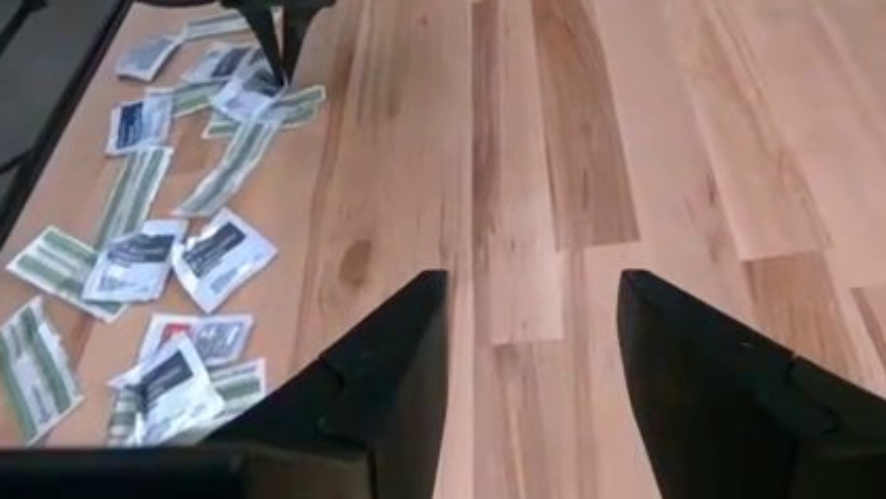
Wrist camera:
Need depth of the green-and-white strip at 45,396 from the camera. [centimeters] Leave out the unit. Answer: 35.8
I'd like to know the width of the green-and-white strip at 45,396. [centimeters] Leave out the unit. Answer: 3.8
